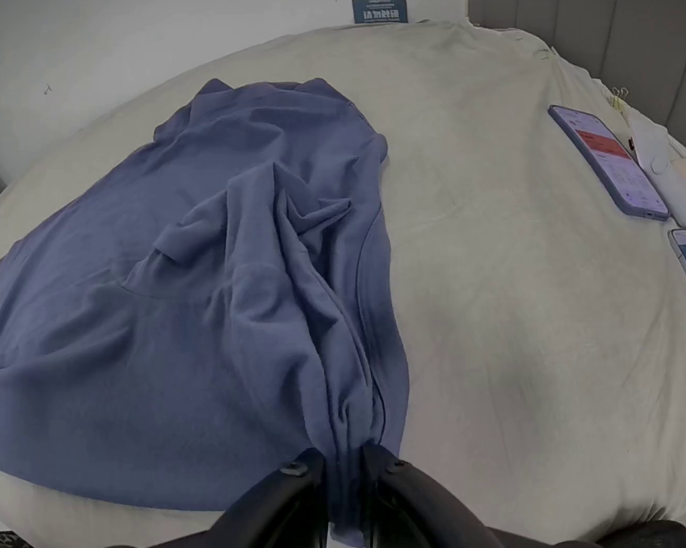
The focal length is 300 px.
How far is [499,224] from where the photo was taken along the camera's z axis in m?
0.18

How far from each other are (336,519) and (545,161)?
0.936 feet

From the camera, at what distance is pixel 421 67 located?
34.6 cm

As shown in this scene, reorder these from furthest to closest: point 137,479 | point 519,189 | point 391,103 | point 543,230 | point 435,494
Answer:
point 391,103 > point 519,189 > point 543,230 > point 137,479 > point 435,494

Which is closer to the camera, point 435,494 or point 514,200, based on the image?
point 435,494

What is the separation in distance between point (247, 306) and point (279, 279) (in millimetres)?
22

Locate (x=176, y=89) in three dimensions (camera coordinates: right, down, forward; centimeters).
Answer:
(-37.8, -44.1, 54.4)

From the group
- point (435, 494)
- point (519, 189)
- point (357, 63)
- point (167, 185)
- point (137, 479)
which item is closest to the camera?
point (435, 494)

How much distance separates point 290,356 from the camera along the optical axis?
127mm

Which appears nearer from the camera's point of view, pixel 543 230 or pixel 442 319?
pixel 442 319

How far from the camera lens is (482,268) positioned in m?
0.16

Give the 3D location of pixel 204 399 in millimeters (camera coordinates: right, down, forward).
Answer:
(-79, 68, 145)

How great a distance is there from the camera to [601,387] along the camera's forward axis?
0.363ft

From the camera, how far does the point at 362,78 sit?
1.106ft

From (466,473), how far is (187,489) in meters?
0.15

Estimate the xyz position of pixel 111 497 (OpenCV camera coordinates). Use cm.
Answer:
(-15.4, 13.6, 11.5)

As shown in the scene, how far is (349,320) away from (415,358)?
0.124 feet

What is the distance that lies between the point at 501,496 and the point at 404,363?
0.08 metres

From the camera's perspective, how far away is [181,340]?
0.556ft

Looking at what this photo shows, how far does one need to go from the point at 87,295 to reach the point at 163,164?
162 mm

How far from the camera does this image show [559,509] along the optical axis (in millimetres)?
83

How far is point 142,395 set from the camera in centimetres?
15.1
